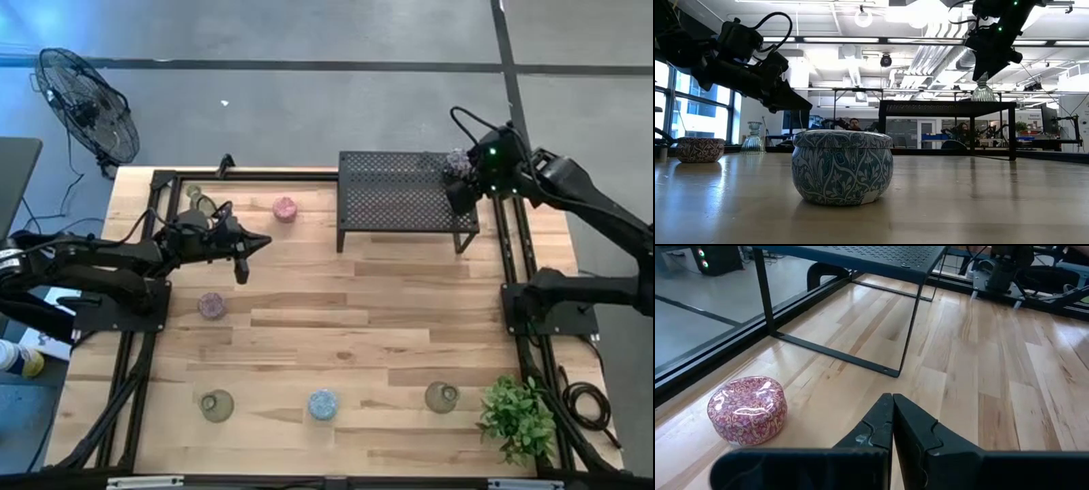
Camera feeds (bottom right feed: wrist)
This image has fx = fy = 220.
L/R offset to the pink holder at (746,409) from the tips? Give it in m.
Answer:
Left by 0.119 m
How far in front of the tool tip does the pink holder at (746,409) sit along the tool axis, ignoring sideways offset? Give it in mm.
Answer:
68 mm
